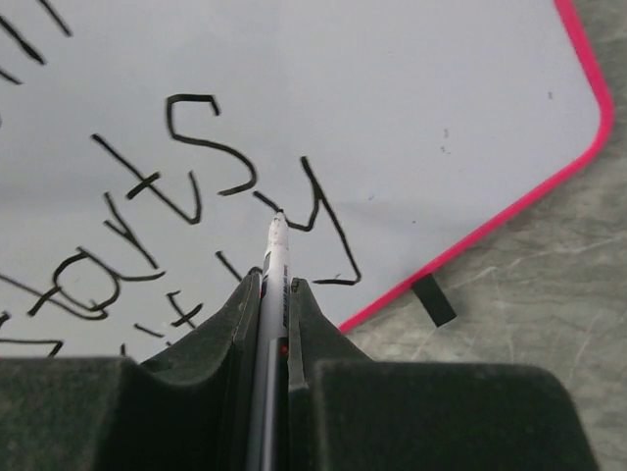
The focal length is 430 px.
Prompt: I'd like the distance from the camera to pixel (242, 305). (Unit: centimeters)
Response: Around 11.2 centimeters.

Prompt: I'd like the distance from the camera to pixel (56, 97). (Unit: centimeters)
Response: Around 18.0 centimeters.

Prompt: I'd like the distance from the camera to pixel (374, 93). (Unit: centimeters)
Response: Around 19.5 centimeters.

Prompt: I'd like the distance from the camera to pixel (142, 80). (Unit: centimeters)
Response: Around 18.1 centimeters.

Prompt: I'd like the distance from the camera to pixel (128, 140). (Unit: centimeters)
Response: Around 19.3 centimeters.

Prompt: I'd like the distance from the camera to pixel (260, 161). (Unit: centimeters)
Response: Around 20.4 centimeters.

